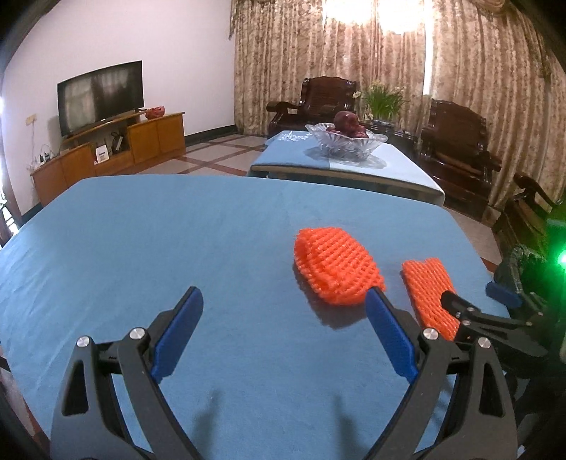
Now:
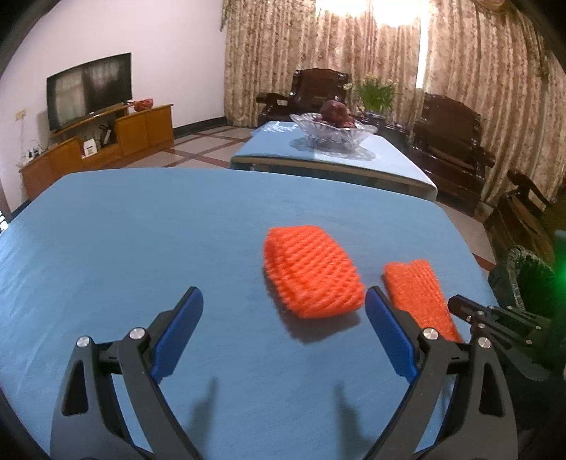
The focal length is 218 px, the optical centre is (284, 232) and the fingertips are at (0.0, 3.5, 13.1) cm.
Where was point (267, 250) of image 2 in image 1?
[297, 248]
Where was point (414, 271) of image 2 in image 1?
[429, 268]
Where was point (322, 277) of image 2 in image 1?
[348, 270]
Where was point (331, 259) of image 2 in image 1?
[355, 255]
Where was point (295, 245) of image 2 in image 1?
[323, 243]
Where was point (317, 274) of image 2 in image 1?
[344, 267]
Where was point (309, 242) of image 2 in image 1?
[335, 241]
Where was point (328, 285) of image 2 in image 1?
[353, 276]
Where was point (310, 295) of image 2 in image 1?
[340, 284]
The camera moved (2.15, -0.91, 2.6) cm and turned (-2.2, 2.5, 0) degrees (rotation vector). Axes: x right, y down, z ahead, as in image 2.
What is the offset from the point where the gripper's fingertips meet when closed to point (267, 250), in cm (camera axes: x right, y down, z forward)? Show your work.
Same point in image 1: (297, 248)
Lens distortion: small
With the camera's turn undone = (297, 248) rotated by (2.2, -2.5, 0) degrees = (287, 240)
Parallax in x = 287 - 267 = 20 px
Pixels from centre = 287 - 284 = 3 px
Depth = (focal length * move right - pixels from centre * move ahead) / parallax = (218 * 2.15 - 3 * 2.6) / 20 = (468.7 - 7.8) / 20 = 460.9 / 20 = 23.0 cm
Right of the camera = (x - centre x) * depth / focal length = (267 - 284) * 23.0 / 218 = -1.8 cm
Down from the camera = (y - centre y) * depth / focal length = (250 - 232) * 23.0 / 218 = 1.9 cm
Offset = (right, down, depth) - fingertips = (-1.8, 1.9, 23.0) - (0.0, 3.5, 13.1) = (-1.8, -1.6, 9.9) cm
Between the fingers? no
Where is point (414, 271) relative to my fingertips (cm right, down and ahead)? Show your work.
Same point in image 1: (429, 268)
Lens distortion: noticeable, but triangulation still works here
With the camera's turn undone = (429, 268) rotated by (2.2, -2.5, 0) degrees = (415, 259)
Parallax in y = 259 - 271 = -12 px
Pixels from centre = 259 - 232 = 27 px
Depth = (focal length * move down - pixels from centre * move ahead) / parallax = (218 * (-0.91) - 27 * 2.6) / (-12) = (-198.38 - 70.2) / (-12) = -268.58 / (-12) = 22.4 cm
Right of the camera ≈ 15.6 cm
Down from the camera ≈ 4.7 cm
Offset = (right, down, depth) - fingertips = (15.6, 4.7, 22.4) - (0.0, 3.5, 13.1) = (15.6, 1.2, 9.3) cm
Between the fingers? no
